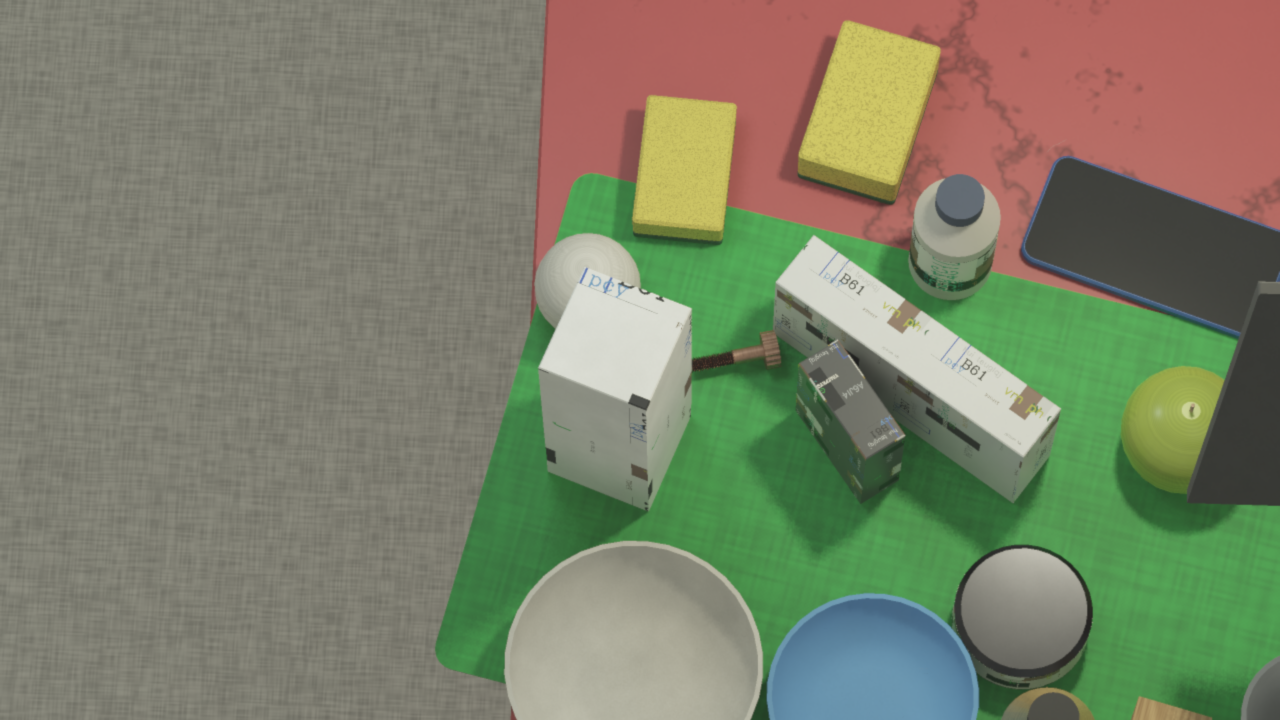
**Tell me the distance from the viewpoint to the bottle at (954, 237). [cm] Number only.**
271

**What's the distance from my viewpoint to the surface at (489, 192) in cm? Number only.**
383

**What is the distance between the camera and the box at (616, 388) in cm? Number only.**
257

